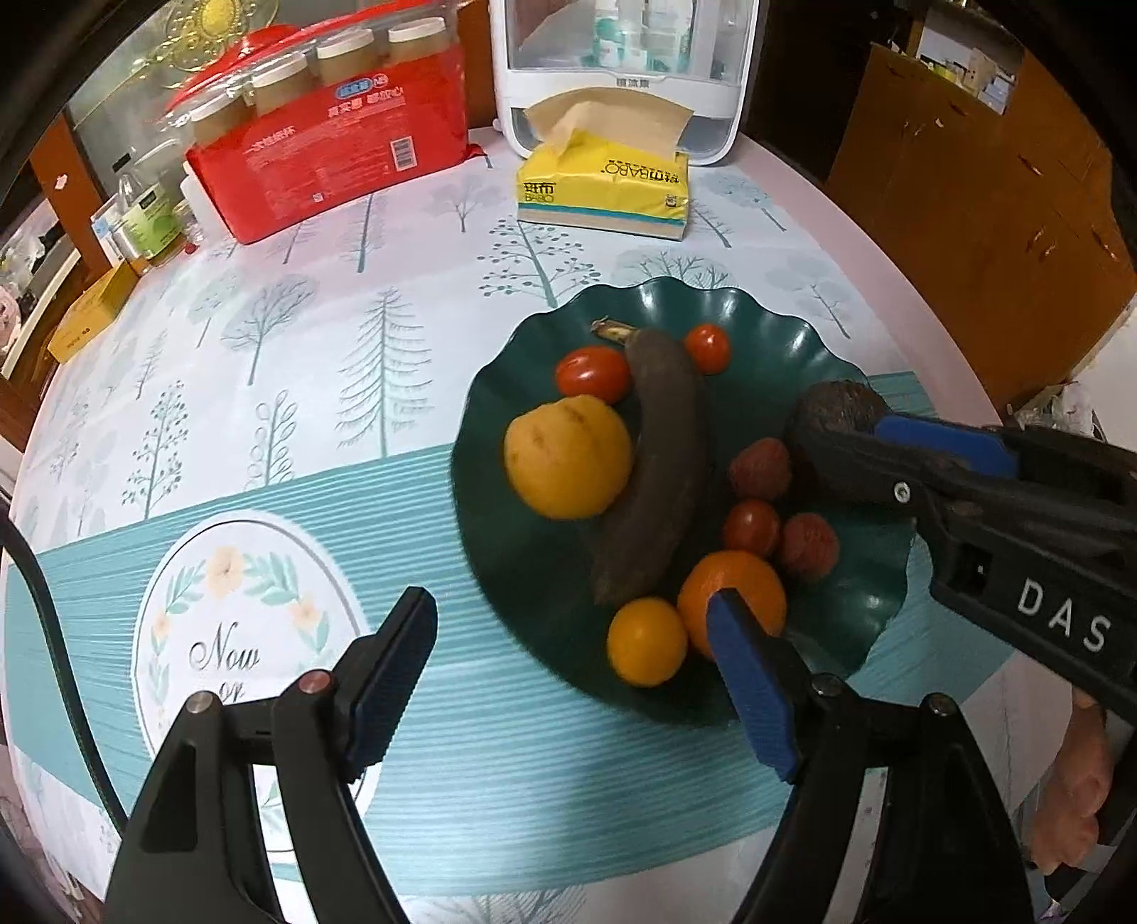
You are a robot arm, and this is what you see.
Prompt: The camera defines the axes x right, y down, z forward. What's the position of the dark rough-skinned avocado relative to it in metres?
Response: (0.129, -0.035, 0.170)

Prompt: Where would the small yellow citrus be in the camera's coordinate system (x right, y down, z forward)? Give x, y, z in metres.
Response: (0.029, 0.057, 0.148)

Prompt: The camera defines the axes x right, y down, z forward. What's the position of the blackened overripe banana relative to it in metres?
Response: (0.038, -0.008, 0.178)

